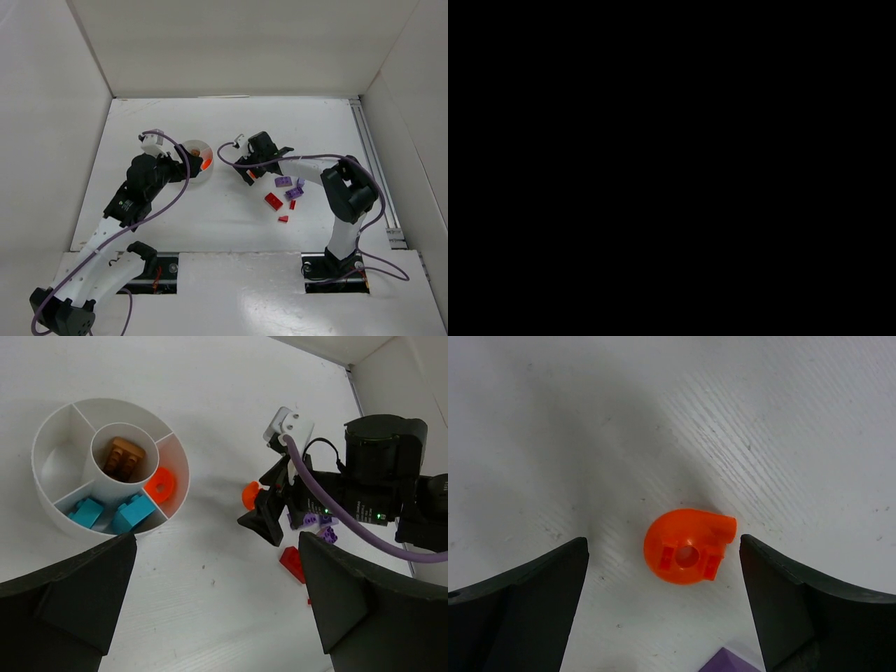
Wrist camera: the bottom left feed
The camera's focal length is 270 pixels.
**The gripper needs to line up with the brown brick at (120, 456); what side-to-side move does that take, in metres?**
About 0.103 metres to the left.

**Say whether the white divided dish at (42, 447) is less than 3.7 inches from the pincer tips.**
no

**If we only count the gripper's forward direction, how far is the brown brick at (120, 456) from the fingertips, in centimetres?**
13.9 centimetres or so.

